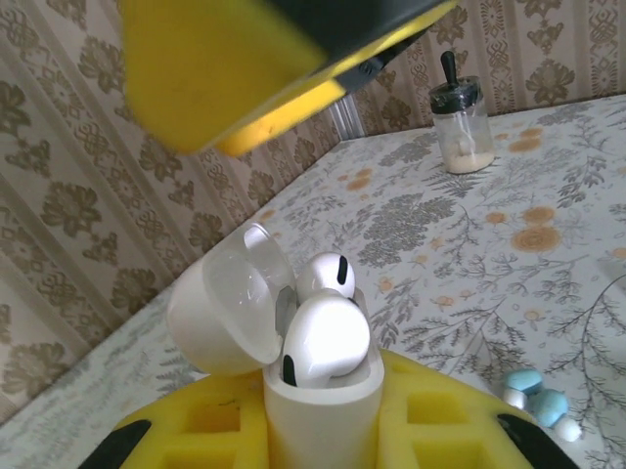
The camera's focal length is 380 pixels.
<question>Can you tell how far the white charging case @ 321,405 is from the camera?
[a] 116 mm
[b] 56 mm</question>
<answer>b</answer>
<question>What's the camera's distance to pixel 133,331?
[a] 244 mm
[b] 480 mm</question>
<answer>b</answer>
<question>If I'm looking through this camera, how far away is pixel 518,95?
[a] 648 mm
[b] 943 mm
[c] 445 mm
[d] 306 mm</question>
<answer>a</answer>
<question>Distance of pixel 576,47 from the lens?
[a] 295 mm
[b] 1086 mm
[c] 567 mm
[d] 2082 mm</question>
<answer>c</answer>
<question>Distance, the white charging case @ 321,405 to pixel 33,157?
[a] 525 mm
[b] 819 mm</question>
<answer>a</answer>
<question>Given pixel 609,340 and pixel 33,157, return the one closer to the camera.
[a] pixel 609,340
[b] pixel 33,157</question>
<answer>a</answer>
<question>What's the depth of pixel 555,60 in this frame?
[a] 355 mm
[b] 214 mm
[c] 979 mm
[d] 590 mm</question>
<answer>d</answer>
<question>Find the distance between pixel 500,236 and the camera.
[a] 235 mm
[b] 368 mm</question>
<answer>b</answer>
